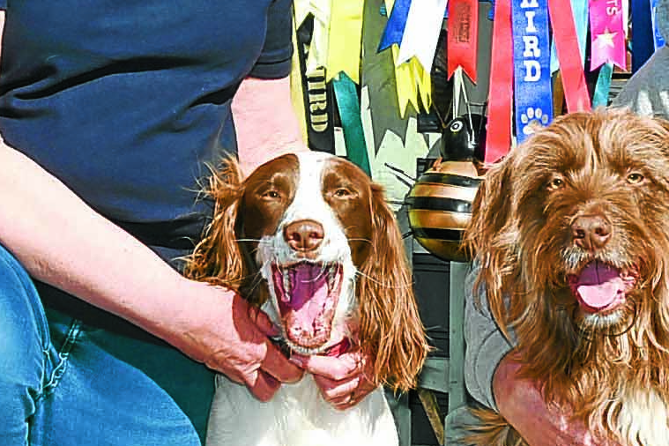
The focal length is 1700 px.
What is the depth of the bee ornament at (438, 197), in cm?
345.7
